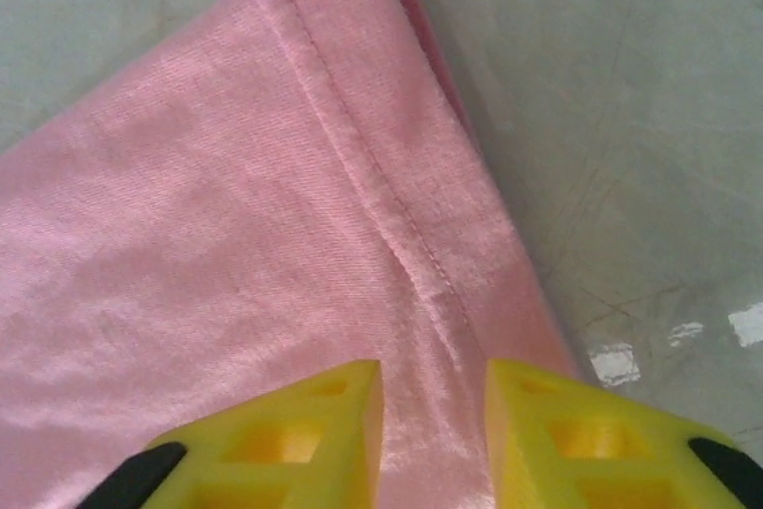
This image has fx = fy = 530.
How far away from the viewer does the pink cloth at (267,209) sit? 10.6 cm.
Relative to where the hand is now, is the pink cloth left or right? Left.
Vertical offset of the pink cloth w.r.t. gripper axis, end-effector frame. Up: 2.2 cm.
